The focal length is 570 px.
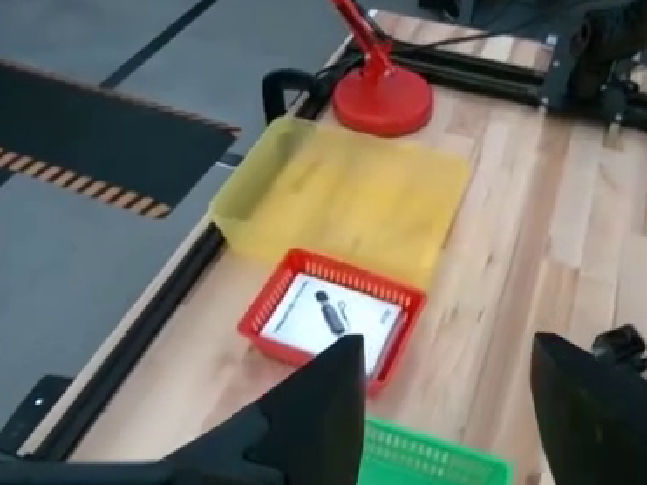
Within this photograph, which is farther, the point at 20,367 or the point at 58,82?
the point at 58,82

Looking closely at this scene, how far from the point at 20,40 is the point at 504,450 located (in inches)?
111.94

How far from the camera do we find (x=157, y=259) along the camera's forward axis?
5.733 feet

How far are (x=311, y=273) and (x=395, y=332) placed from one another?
113mm

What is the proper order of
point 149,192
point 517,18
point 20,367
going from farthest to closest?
point 517,18 > point 149,192 > point 20,367

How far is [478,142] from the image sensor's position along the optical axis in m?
0.786

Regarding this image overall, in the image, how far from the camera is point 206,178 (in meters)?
1.992

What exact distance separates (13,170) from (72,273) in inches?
22.57

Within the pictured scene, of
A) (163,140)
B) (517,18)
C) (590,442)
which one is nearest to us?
(590,442)

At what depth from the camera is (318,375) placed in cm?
8.5

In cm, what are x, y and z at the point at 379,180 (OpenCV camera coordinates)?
(7.5, -8.1, 74.4)

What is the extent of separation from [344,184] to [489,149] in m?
0.213

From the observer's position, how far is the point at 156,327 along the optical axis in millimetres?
604

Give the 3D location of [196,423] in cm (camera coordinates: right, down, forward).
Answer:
(-11.6, 16.8, 53.7)

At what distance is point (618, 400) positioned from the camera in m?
0.070

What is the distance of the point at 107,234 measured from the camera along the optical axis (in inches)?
72.12

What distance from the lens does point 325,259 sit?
0.587 meters

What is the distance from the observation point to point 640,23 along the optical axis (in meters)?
0.649

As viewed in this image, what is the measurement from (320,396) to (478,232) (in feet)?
2.048

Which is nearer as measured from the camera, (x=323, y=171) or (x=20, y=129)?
(x=323, y=171)

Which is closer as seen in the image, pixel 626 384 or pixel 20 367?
pixel 626 384

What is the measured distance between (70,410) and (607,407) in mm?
556

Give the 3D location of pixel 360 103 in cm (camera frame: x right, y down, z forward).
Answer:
(5.5, -19.8, 81.8)
